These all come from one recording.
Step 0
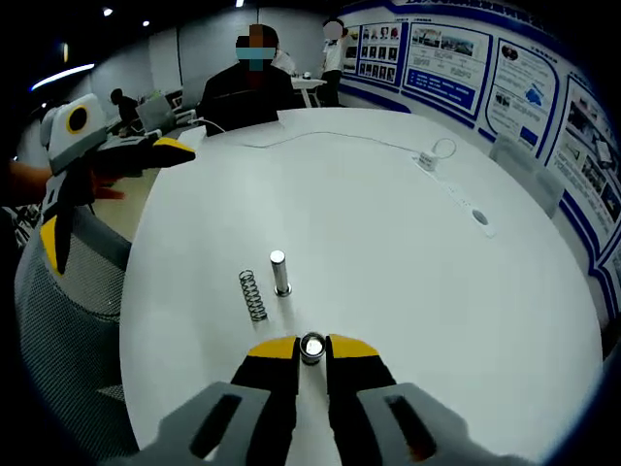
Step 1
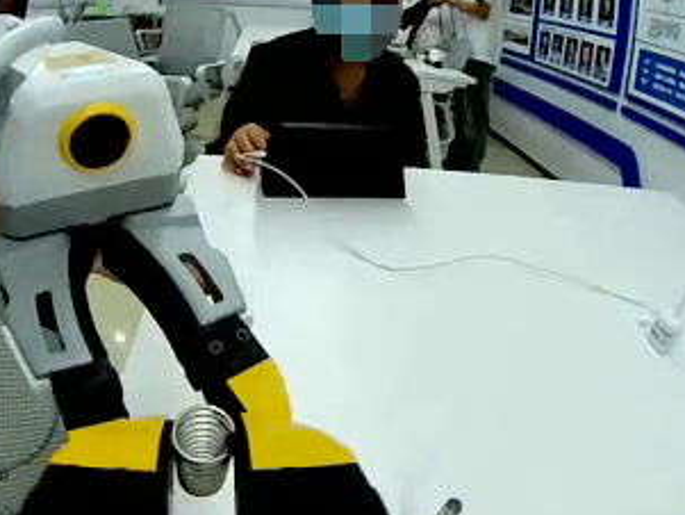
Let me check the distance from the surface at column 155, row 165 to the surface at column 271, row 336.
11.4 in.

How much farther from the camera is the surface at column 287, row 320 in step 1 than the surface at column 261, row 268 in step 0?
9.7 in.

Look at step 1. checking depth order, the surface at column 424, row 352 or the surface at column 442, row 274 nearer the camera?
The surface at column 424, row 352.

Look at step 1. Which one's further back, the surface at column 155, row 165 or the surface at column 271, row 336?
The surface at column 271, row 336.

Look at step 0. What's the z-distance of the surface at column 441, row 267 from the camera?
8.8 in.

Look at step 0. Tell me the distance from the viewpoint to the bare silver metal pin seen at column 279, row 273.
6.5 in.

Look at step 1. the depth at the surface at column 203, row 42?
115.9 in.

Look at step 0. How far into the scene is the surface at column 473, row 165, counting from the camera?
18.8 in.

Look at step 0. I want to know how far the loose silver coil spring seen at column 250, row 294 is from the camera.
7.3 in.

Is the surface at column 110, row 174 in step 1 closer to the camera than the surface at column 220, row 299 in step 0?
Yes.

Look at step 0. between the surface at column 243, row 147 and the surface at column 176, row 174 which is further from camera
The surface at column 243, row 147.

